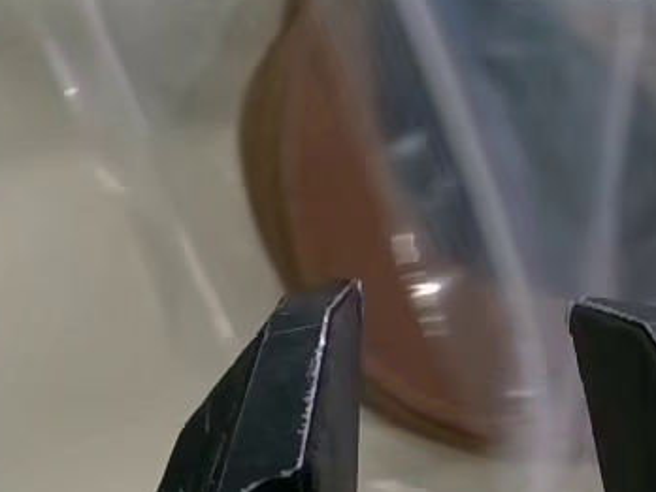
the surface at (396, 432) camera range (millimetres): 181
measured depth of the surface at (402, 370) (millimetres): 183
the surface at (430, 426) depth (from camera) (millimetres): 182
